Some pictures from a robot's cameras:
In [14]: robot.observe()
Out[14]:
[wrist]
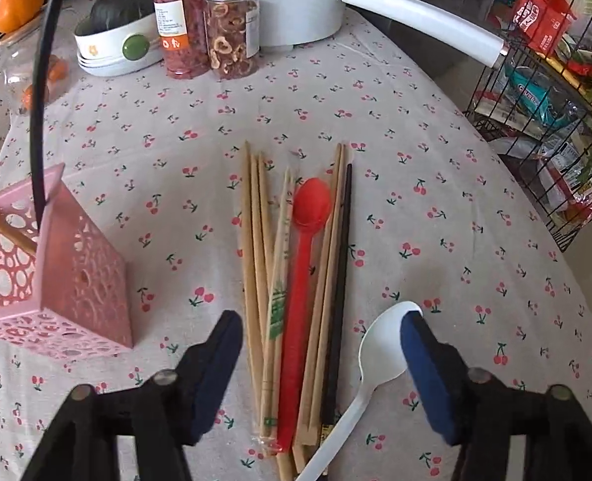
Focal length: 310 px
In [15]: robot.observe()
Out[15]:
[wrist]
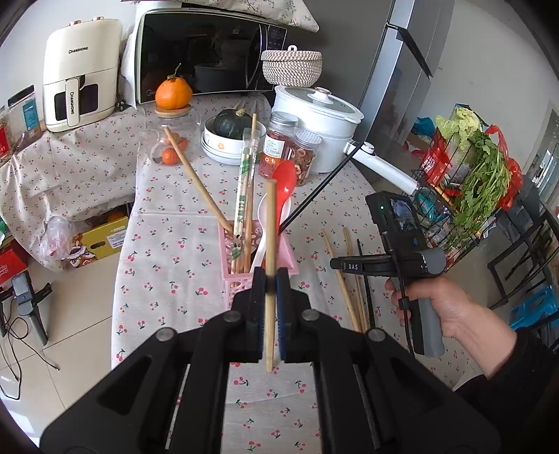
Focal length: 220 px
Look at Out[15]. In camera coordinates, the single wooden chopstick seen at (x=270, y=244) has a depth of 5.3 inches.
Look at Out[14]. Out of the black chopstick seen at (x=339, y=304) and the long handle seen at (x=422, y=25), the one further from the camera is the long handle.
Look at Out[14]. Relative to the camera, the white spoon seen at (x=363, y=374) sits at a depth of 6.5 inches.
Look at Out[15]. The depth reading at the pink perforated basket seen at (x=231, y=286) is 8.4 inches.
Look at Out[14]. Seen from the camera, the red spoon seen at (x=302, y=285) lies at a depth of 7.4 inches.
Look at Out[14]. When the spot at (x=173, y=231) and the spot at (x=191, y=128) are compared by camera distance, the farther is the spot at (x=191, y=128).
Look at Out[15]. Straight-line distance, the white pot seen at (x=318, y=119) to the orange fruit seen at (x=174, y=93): 12.0 inches.
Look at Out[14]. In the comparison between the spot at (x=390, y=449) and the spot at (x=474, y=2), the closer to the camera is the spot at (x=390, y=449).
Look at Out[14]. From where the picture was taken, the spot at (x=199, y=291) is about 7.6 inches away.
